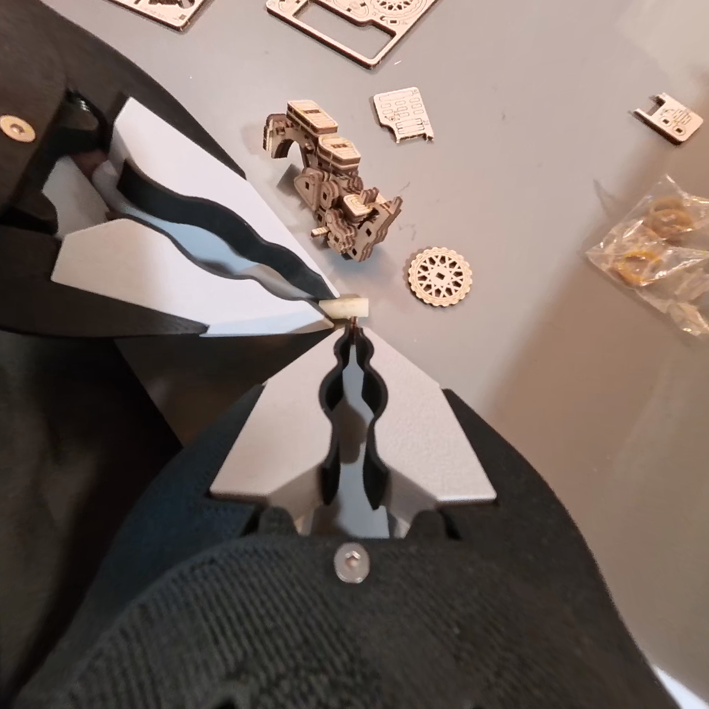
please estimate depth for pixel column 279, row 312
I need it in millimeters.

Its depth is about 123 millimeters.

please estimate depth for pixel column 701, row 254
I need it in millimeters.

Its depth is about 147 millimeters.

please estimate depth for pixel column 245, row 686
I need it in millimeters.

Its depth is about 38 millimeters.

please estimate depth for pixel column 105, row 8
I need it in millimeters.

Its depth is about 205 millimeters.

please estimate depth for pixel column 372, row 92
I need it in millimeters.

Its depth is about 189 millimeters.

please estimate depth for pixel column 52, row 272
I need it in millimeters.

Its depth is about 78 millimeters.

